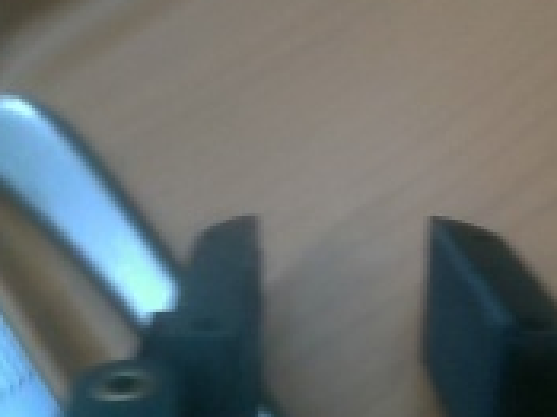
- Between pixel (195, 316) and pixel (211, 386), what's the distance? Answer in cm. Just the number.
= 0.8
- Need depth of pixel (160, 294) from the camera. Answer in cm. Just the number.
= 11.8
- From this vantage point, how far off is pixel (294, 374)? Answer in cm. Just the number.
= 11.6
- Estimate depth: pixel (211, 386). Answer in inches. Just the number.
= 2.8
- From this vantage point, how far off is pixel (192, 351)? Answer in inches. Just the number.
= 2.8
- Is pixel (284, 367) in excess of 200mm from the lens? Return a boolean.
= false
